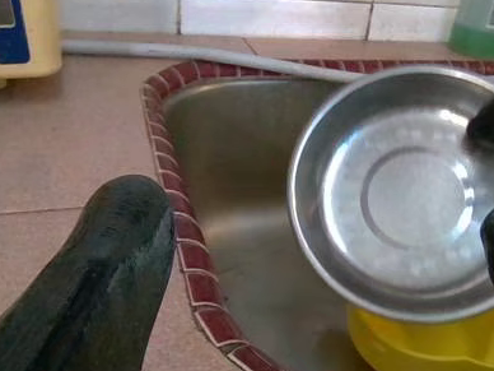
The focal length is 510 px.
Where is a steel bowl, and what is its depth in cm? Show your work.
Pixel: (391, 190)
Edges: (347, 299), (488, 82)
Size in pixels = √((488 − 347)² + (299 − 82)²) = 259 px
Real size ≈ 13.0 cm
Distance = focal length × real size ÷ size in pixels = 510 × 13.0 ÷ 259 = 25.6 cm
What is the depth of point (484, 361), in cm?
30.5
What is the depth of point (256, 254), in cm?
43.9
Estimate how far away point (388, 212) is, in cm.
28.5
